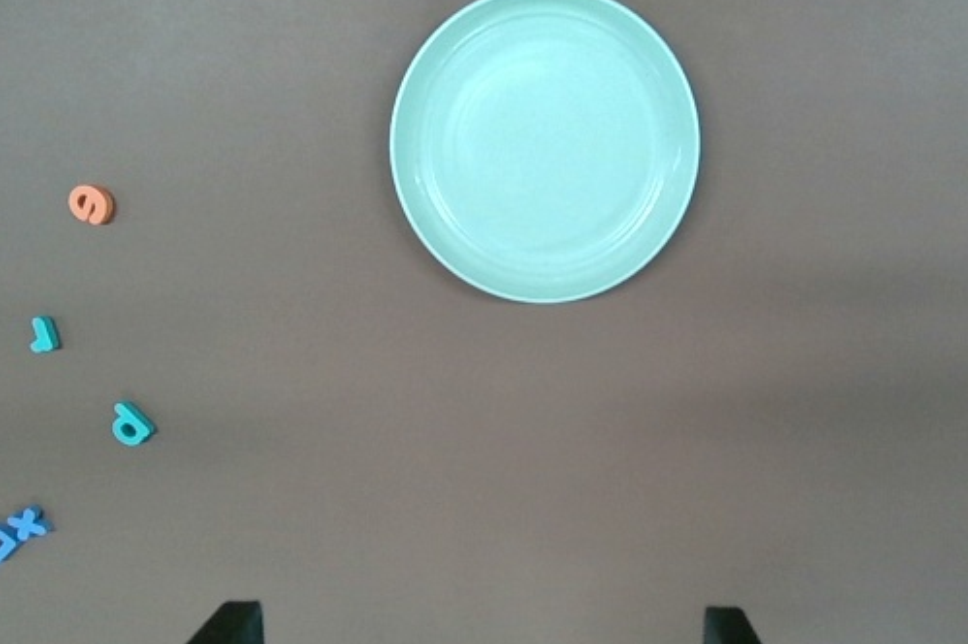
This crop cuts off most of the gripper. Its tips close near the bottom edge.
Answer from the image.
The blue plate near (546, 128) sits 49.5cm from the camera.
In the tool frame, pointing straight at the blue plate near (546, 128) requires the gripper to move up.
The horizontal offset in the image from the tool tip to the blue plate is 1.8cm to the right.
